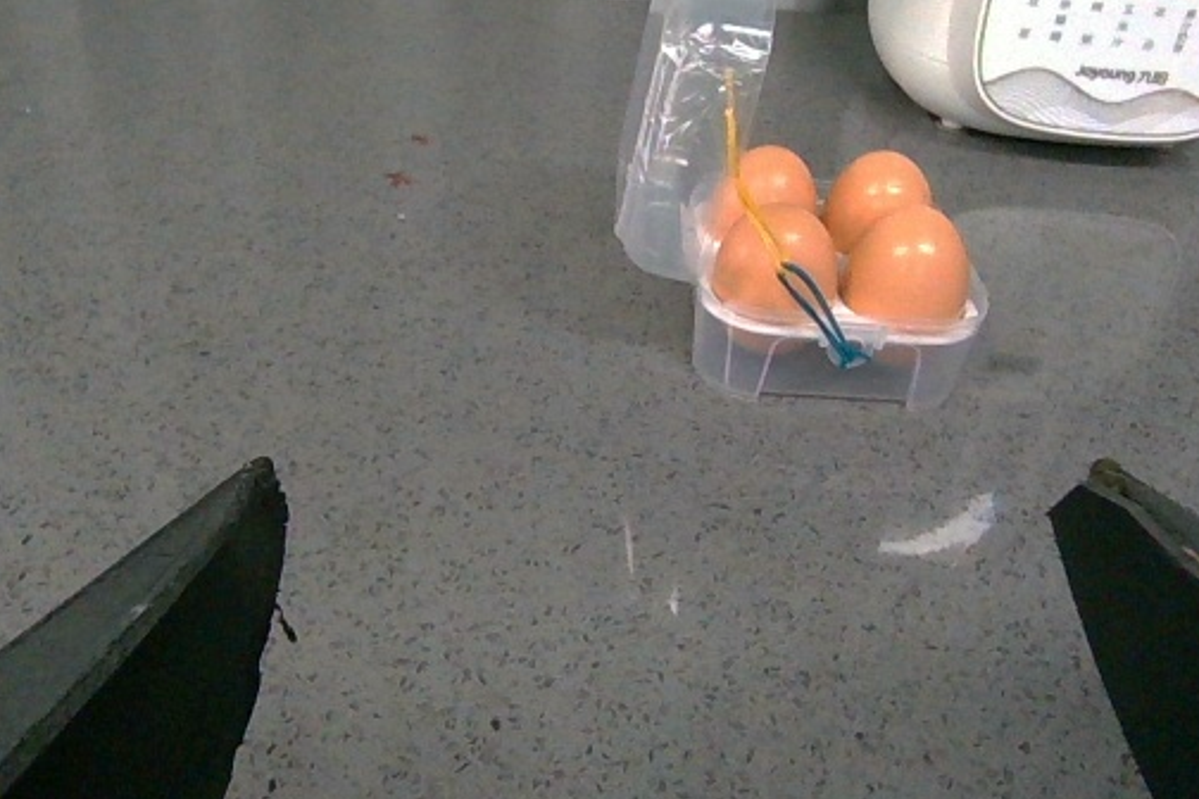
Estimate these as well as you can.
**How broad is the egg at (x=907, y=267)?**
The egg at (x=907, y=267): about 4.0 centimetres.

